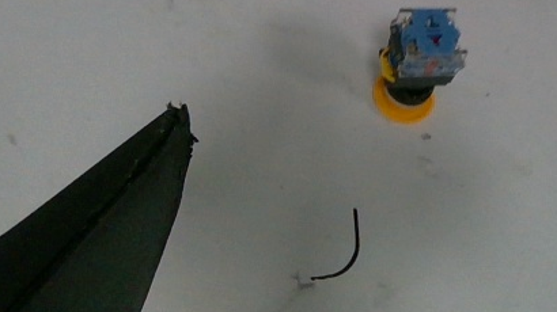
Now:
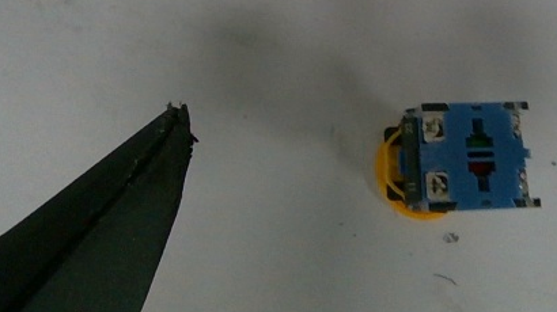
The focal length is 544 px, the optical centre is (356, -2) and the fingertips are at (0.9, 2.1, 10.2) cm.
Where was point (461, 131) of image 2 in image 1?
[422, 21]
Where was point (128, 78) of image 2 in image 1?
[211, 50]
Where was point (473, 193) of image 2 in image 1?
[431, 46]
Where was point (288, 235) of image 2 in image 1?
[320, 136]
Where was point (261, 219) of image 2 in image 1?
[301, 128]
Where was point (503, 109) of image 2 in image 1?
[443, 12]
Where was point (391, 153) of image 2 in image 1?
[385, 60]
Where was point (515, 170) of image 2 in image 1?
[452, 38]
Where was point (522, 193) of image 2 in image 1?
[457, 47]
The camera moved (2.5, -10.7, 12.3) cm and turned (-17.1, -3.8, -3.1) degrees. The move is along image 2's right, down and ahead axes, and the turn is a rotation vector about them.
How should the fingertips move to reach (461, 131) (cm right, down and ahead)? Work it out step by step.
Match in image 1: (422, 21)
Lens distortion: small
Corrected for the turn = (422, 21) rotated by (17.1, 3.8, 3.1) degrees = (465, -140)
Parallax in y = -140 − 131 = -271 px
Pixels from centre = -140 − (-2) = -138 px
Depth = (focal length × move down − pixels from centre × move ahead) / parallax = (544 × (-10.7) − (-138) × 12.3) / (-271) = (-5820.8 − (-1697.4)) / (-271) = -4123.4 / (-271) = 15.2 cm
Right of the camera = (x − centre x) × depth / focal length = (461 − 356) × 15.2 / 544 = 2.9 cm
Down from the camera = (y − centre y) × depth / focal length = (131 − (-2)) × 15.2 / 544 = 3.7 cm
Offset = (right, down, depth) − fingertips = (2.9, 3.7, 15.2) − (0.9, 2.1, 10.2) = (2.0, 1.6, 5.0) cm
Would closing now pinch that exact spot? no
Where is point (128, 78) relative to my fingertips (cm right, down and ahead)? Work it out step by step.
Match in image 1: (211, 50)
Lens distortion: small
Corrected for the turn = (211, 50) rotated by (17.1, 3.8, 3.1) degrees = (249, -121)
Parallax in y = -121 − 78 = -199 px
Pixels from centre = -121 − (-2) = -119 px
Depth = (focal length × move down − pixels from centre × move ahead) / parallax = (544 × (-10.7) − (-119) × 12.3) / (-199) = (-5820.8 − (-1463.7)) / (-199) = -4357.1 / (-199) = 21.9 cm
Right of the camera = (x − centre x) × depth / focal length = (128 − 356) × 21.9 / 544 = -9.2 cm
Down from the camera = (y − centre y) × depth / focal length = (78 − (-2)) × 21.9 / 544 = 3.2 cm
Offset = (right, down, depth) − fingertips = (-9.2, 3.2, 21.9) − (0.9, 2.1, 10.2) = (-10.1, 1.1, 11.7) cm
Would closing now pinch that exact spot? no
